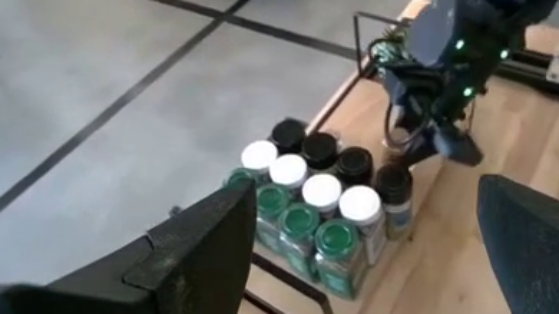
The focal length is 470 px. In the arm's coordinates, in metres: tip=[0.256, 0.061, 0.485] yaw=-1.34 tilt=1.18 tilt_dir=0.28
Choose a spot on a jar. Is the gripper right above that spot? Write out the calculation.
Jar: pixel (340, 261)
Where the gripper would land: below the image
Offset right in the image ≈ -0.032 m
Offset up in the image ≈ 0.184 m
Image right, in the arm's axes = (cos(yaw), sin(yaw)) = (cos(-1.34), sin(-1.34)) = (0.229, -0.973)
Image up, in the arm's axes = (-sin(yaw), cos(yaw)) = (0.973, 0.229)
Move = offset right × image right + offset up × image up = -0.032 × (0.229, -0.973) + 0.184 × (0.973, 0.229) = (0.172, 0.073) m
Goal = tip + move = (0.256, 0.061) + (0.172, 0.073) = (0.428, 0.134) m
Length of the move = √(0.172² + 0.073²) = 0.187 m
Lined up (within 0.02 m)? 0.187 ≥ 0.02, so no
